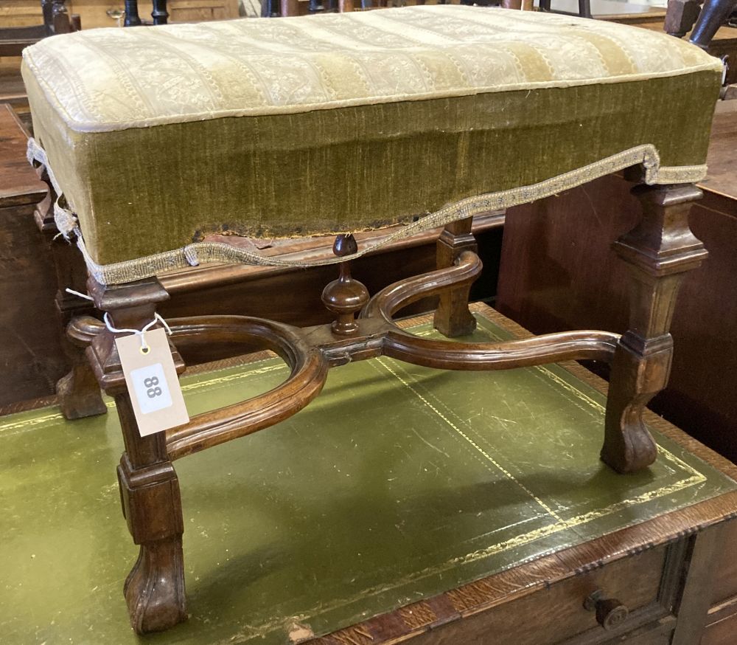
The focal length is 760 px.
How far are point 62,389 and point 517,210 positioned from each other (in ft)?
2.70

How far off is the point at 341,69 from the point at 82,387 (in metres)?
0.64

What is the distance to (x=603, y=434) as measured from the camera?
3.45 feet

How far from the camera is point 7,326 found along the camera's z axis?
3.62 ft

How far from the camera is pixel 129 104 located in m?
0.56

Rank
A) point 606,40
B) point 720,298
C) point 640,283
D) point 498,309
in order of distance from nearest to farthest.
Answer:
point 606,40 → point 640,283 → point 720,298 → point 498,309

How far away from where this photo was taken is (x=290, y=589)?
2.63 ft

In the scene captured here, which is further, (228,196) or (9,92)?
(9,92)

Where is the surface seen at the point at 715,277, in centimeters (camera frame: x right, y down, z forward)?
(47, -6, 103)

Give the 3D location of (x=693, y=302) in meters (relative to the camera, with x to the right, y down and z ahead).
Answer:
(0.45, -0.03, 1.06)

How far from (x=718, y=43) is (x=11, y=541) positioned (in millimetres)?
2218

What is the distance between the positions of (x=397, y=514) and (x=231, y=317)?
326 mm

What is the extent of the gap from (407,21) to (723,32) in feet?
6.45

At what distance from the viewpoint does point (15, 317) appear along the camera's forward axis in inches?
43.4

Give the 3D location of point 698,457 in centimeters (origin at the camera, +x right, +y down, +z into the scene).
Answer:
(44, 18, 101)

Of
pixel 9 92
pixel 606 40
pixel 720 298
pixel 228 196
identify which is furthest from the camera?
pixel 9 92

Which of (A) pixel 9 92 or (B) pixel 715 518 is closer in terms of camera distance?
(B) pixel 715 518

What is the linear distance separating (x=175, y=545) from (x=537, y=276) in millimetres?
861

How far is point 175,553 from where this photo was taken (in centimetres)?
74

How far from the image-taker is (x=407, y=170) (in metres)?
0.67

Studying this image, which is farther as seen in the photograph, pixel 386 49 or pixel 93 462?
pixel 93 462

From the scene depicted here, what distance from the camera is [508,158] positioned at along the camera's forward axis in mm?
710

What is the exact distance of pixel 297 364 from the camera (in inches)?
34.8
